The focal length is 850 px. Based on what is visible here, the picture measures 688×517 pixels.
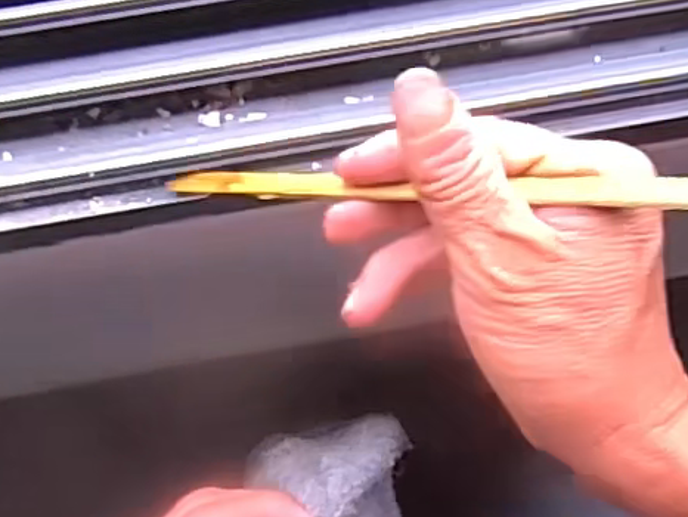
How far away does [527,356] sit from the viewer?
0.247m

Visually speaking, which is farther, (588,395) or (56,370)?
(56,370)

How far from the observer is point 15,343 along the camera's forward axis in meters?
1.443

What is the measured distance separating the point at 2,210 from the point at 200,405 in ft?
4.284

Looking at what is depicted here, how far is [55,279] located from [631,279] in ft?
4.402

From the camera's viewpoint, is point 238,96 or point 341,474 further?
point 341,474

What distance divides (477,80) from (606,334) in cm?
13.6

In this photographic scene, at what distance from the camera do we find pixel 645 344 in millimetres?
248

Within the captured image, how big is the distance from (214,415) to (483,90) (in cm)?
135.7

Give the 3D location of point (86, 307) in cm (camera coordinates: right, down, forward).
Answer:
(-44.1, 8.3, 149.8)

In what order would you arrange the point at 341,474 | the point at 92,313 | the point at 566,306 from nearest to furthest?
the point at 566,306
the point at 341,474
the point at 92,313

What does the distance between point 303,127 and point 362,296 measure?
8.4 cm

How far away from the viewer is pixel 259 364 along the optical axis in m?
1.610

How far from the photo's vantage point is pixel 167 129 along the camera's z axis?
13.40 inches

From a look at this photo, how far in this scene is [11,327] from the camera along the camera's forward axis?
1.431 metres

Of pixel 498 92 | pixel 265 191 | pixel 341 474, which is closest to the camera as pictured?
pixel 265 191

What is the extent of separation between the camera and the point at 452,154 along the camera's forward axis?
9.67 inches

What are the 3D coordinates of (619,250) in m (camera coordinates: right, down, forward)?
(0.080, -0.002, 0.241)

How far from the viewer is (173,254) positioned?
1.534 meters

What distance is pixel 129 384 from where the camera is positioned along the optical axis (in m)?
1.561

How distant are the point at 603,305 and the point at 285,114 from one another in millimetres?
154

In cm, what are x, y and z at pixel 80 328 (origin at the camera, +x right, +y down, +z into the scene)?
(-45.4, 11.9, 150.9)
